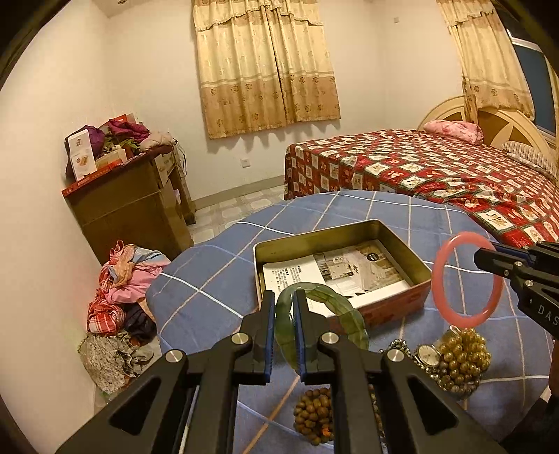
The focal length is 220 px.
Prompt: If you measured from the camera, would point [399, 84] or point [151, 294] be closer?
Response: point [151, 294]

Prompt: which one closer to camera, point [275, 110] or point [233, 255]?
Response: point [233, 255]

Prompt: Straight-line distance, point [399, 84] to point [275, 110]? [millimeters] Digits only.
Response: 1791

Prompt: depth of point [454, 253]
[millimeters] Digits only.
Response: 274

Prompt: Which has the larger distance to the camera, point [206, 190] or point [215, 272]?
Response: point [206, 190]

